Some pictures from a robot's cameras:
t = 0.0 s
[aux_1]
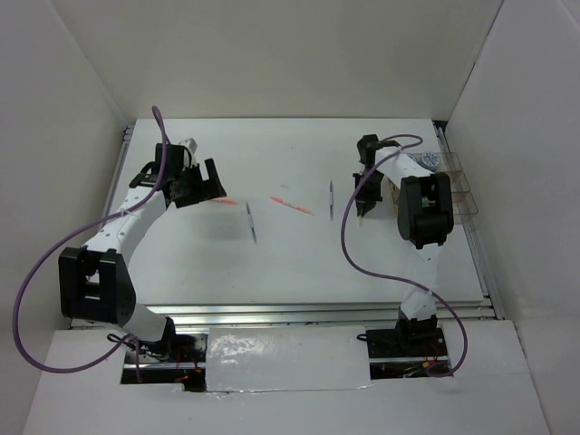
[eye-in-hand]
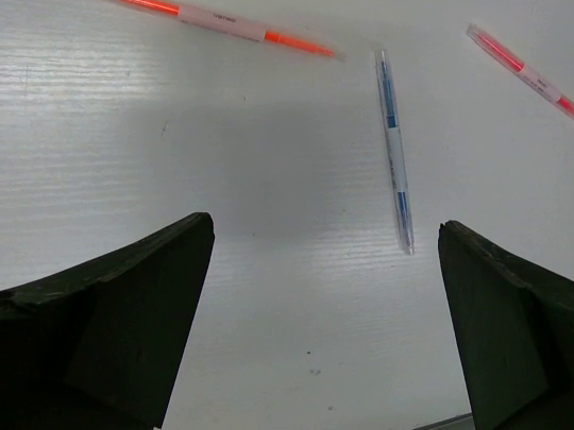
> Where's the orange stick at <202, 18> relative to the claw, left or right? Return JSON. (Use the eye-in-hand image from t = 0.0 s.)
{"estimate": "left"}
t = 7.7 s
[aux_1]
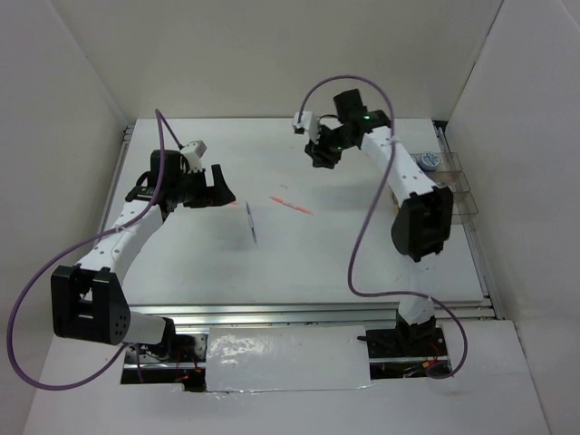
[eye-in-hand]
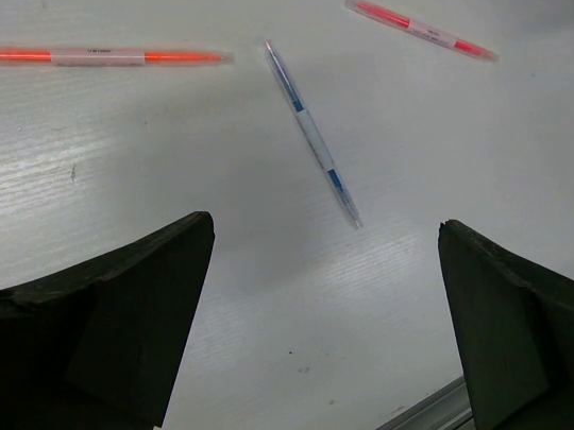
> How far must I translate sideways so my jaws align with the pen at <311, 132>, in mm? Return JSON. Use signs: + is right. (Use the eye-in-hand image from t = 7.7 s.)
{"right_mm": -16}
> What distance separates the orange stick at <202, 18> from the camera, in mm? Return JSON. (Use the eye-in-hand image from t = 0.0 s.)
{"estimate_mm": 232}
